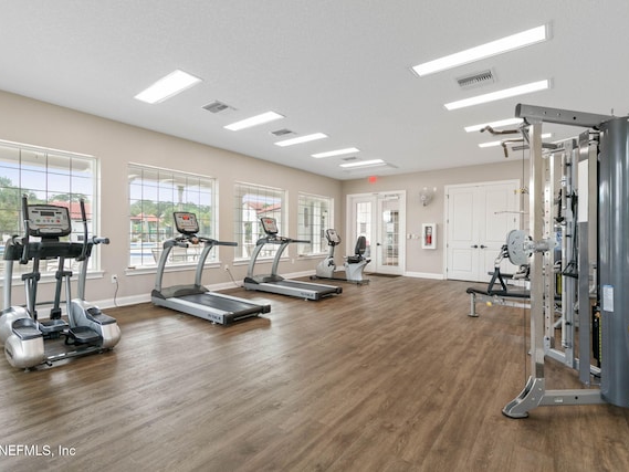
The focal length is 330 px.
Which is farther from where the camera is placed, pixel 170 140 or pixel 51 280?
pixel 170 140

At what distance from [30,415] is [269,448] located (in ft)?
5.07

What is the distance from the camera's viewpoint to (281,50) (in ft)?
10.1

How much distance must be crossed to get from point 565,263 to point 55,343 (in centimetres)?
505

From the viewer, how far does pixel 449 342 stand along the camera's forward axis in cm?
357

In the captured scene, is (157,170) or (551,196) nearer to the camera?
(551,196)

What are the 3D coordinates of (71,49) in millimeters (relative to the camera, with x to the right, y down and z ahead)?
(-2245, -1722, 3014)

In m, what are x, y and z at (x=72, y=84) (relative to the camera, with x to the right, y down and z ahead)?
(-2.78, -1.73, 3.74)

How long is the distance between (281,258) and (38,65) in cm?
567

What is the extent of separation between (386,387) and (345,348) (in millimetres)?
865

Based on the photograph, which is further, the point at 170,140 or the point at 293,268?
the point at 293,268

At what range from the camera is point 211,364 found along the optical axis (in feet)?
9.44

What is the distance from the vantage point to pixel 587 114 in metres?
2.22

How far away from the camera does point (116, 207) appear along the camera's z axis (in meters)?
5.01

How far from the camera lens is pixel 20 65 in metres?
3.32

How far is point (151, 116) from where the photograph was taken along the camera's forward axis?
189 inches

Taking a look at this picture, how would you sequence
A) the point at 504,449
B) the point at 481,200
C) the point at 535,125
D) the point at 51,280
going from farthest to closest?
the point at 481,200 → the point at 51,280 → the point at 535,125 → the point at 504,449

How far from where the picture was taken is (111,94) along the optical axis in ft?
13.2

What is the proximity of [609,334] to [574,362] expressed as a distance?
2.69 feet

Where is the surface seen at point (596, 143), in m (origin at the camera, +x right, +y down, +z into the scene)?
(1.91, -0.63, 2.31)

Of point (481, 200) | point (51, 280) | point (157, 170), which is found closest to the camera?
point (51, 280)

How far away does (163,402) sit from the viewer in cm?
220

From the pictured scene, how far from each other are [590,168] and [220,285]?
5829 millimetres
